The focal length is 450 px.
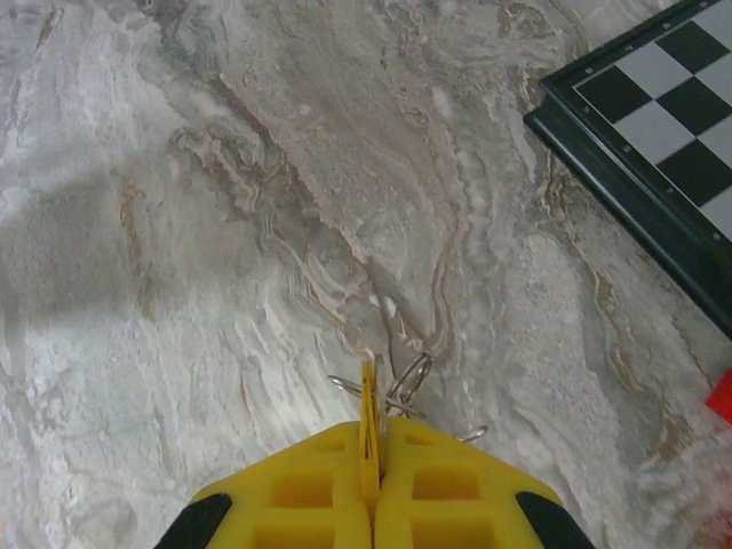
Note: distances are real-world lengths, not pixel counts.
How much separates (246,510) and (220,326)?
262 millimetres

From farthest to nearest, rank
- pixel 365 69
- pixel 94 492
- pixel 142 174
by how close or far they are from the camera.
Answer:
pixel 365 69 → pixel 142 174 → pixel 94 492

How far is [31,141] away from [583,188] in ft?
1.47

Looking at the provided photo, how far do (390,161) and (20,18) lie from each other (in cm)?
38.0

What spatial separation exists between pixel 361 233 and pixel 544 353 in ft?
0.50

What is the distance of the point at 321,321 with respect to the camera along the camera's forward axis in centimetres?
30.8

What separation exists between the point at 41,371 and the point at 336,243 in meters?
0.22

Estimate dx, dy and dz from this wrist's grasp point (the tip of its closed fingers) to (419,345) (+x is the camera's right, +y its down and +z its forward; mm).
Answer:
(34, 12, 207)

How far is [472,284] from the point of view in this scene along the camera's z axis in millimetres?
315

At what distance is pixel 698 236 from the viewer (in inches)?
11.01

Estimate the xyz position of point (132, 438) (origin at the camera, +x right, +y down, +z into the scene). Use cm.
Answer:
(-15.1, 10.5, 28.4)

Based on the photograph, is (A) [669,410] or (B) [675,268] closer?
(A) [669,410]

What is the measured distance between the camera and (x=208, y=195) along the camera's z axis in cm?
34.4

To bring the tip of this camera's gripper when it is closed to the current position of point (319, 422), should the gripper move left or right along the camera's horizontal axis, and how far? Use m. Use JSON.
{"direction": "left", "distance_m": 0.032}

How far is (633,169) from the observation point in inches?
11.70

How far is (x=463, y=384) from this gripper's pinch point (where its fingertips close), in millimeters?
210

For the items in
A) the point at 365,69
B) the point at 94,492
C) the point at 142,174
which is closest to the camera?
the point at 94,492

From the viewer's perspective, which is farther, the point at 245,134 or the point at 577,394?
the point at 245,134

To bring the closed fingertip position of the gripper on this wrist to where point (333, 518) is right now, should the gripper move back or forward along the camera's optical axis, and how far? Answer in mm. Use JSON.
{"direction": "back", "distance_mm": 34}

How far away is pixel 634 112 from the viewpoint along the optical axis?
1.027 feet

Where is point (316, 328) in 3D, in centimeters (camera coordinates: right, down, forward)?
(-3.5, 3.7, 30.6)

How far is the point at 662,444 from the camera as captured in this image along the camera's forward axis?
0.28 m

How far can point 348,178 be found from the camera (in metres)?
0.35

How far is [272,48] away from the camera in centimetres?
39.5

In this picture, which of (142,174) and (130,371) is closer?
(130,371)

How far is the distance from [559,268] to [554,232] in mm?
28

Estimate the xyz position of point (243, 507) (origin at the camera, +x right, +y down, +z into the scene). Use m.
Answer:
(-0.017, 0.032, 0.061)
